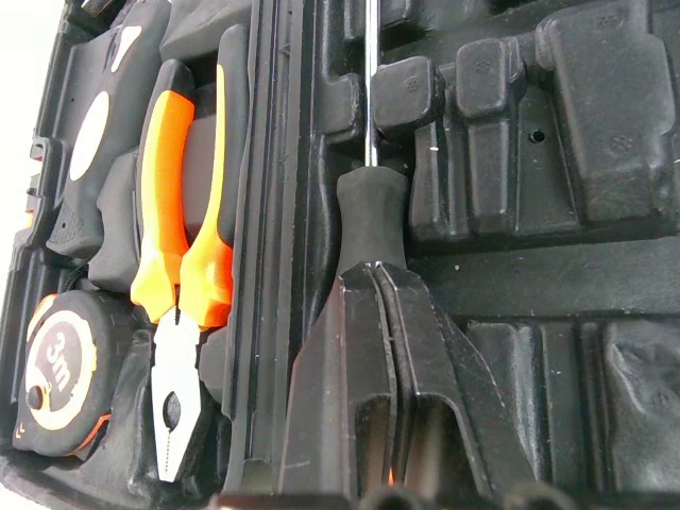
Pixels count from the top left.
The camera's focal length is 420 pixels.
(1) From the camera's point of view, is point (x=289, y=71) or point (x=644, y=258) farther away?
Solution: It's point (x=289, y=71).
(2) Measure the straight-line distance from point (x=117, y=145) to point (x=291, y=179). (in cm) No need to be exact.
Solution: Looks like 9 centimeters.
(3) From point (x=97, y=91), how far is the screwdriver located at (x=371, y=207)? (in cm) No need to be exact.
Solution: My estimate is 14 centimeters.
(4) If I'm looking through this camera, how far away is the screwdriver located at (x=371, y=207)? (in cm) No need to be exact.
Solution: It's roughly 11 centimeters from the lens.
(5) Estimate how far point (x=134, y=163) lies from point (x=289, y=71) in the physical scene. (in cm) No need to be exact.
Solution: Looks like 8 centimeters.
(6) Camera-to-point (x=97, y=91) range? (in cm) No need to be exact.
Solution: About 18 centimeters from the camera.
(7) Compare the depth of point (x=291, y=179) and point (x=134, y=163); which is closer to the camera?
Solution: Pretty sure it's point (x=291, y=179).
